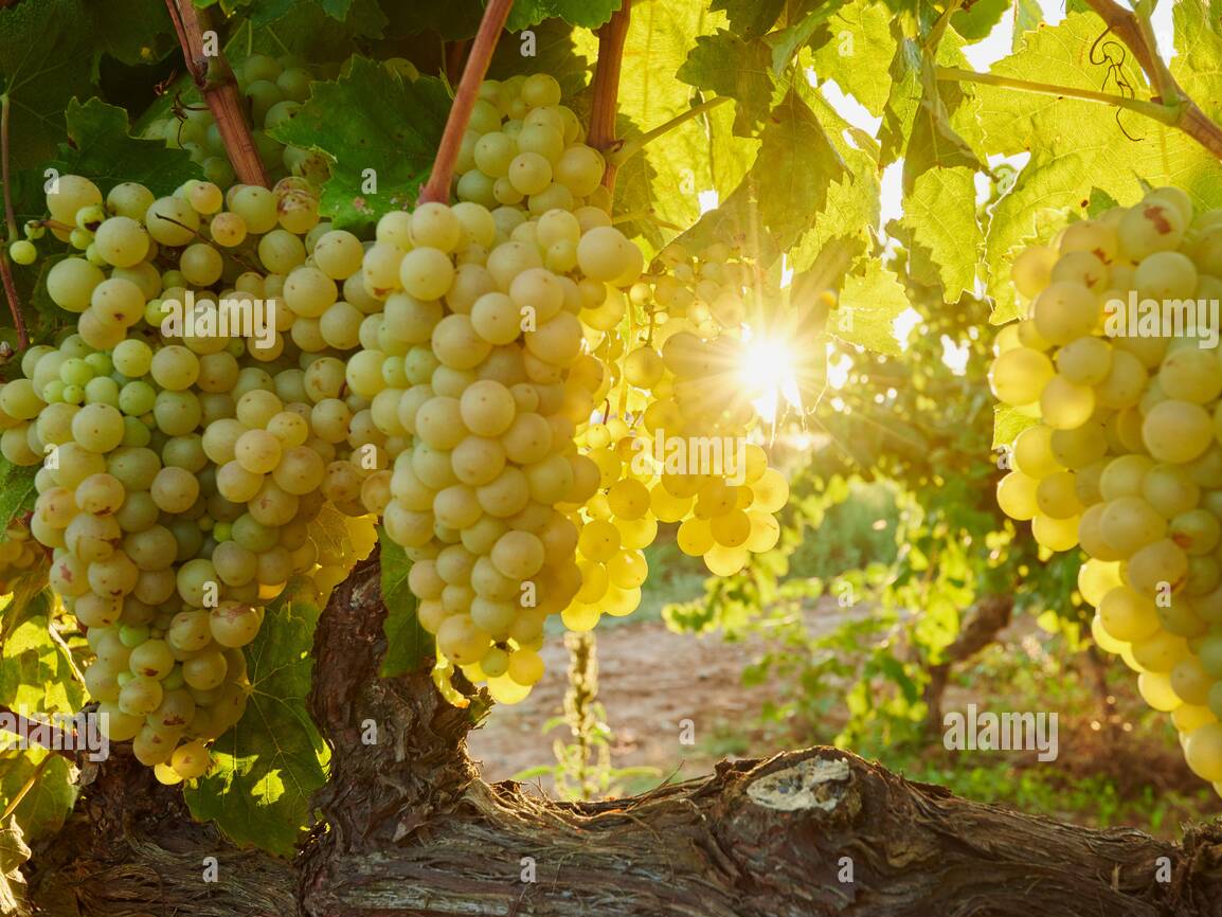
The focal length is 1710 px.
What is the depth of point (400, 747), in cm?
63.8
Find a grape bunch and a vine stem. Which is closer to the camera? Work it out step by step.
Grape bunch: at (493, 377), depth: about 52.3 cm
Vine stem: at (1060, 90), depth: about 59.7 cm
Depths: 52.3 < 59.7
Closer to the camera: grape bunch
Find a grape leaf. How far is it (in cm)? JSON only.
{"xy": [1074, 146], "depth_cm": 65.4}
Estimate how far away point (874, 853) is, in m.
0.580
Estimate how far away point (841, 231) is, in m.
0.665
